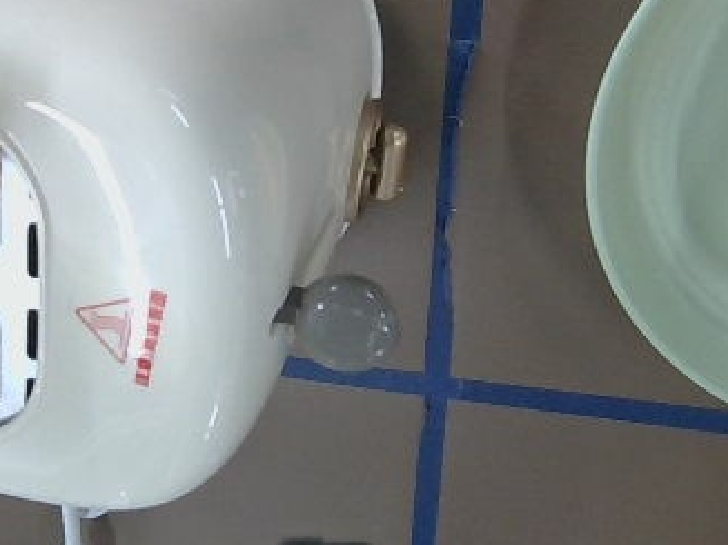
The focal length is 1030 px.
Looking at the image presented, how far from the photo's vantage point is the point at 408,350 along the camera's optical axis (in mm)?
402

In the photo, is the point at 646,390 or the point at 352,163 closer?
the point at 352,163

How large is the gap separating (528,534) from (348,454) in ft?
0.262

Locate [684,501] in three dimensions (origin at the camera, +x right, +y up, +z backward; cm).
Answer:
(12.2, -8.8, -41.4)

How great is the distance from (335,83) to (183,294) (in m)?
0.093

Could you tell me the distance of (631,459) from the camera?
1.341ft

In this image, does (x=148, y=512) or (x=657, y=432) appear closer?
(x=657, y=432)

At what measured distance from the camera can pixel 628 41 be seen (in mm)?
310

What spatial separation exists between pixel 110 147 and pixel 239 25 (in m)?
0.049

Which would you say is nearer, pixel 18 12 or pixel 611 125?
pixel 18 12

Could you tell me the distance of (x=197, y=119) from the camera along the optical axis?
0.678 feet

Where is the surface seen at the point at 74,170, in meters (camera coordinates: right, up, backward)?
(-0.059, 0.021, -0.204)

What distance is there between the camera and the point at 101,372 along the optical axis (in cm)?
22.6

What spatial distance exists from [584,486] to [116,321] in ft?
0.830

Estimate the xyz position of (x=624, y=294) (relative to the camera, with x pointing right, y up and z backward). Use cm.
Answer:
(8.4, -0.7, -34.6)

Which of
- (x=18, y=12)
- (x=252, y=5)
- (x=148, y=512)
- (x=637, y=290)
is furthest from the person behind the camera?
(x=148, y=512)

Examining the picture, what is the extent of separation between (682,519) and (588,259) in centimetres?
11.8

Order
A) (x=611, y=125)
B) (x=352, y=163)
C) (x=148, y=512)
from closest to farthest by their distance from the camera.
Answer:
1. (x=352, y=163)
2. (x=611, y=125)
3. (x=148, y=512)

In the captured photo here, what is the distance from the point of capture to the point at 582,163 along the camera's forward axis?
357 mm

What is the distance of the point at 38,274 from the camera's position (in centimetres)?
22.2

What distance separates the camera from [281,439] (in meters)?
0.432

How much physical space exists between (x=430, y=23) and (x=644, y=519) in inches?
8.43

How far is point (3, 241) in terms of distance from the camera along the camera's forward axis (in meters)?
0.220
